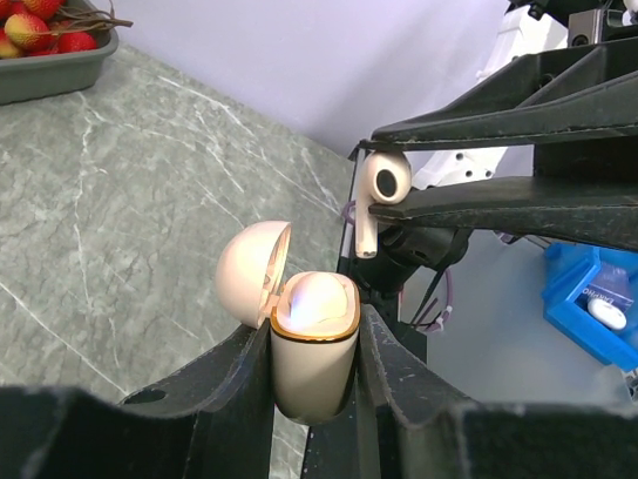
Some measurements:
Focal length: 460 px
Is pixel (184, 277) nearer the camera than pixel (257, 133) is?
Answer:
yes
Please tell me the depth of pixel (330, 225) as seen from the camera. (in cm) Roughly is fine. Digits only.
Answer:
61
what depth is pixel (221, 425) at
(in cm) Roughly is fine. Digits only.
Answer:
7
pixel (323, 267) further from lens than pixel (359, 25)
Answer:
no
